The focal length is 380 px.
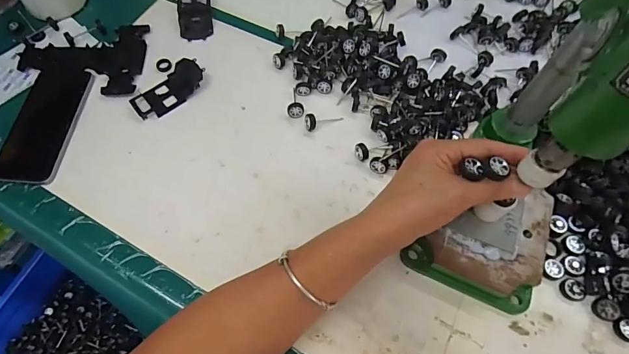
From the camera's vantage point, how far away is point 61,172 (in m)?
0.414

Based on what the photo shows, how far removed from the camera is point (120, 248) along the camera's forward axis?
37.9 cm

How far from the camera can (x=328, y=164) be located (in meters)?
0.437

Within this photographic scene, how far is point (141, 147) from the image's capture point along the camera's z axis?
0.440m

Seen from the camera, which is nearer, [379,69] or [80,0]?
[379,69]

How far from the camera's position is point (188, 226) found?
0.400 metres

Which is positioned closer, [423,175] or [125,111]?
[423,175]

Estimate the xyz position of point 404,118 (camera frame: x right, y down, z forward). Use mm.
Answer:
(101, -68, 441)

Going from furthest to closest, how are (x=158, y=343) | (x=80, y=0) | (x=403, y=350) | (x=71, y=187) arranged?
(x=80, y=0) > (x=71, y=187) > (x=403, y=350) > (x=158, y=343)

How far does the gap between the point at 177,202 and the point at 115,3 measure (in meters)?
0.346

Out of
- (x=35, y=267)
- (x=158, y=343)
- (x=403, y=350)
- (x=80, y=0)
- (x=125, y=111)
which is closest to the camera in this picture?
(x=158, y=343)

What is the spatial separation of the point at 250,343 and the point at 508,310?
24.3cm

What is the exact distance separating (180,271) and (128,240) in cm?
6.5

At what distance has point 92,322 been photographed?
831 mm

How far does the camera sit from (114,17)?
517 millimetres

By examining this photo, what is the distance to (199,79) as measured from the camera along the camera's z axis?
464 millimetres

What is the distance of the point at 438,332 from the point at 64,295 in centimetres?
86.8

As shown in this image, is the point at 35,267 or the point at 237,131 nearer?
the point at 237,131

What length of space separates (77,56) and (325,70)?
13.40 inches

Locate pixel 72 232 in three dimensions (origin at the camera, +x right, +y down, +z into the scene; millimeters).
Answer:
(-259, 60, 387)

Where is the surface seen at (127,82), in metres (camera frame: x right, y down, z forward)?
(-0.245, -0.124, 0.469)

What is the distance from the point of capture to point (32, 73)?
473mm

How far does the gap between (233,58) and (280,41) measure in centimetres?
7.0
